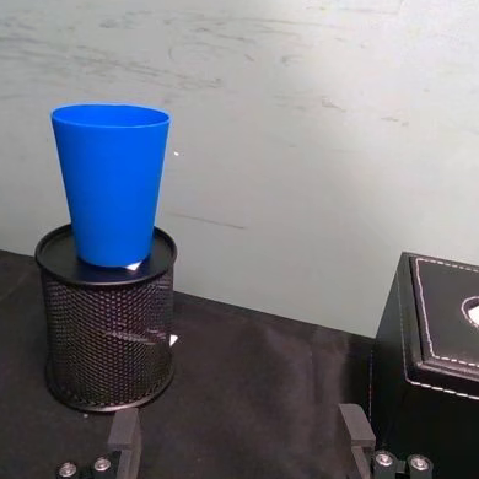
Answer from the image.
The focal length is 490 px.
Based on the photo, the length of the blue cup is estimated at 3.7 in.
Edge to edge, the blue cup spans 1.9 in.
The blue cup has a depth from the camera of 9.3 in.
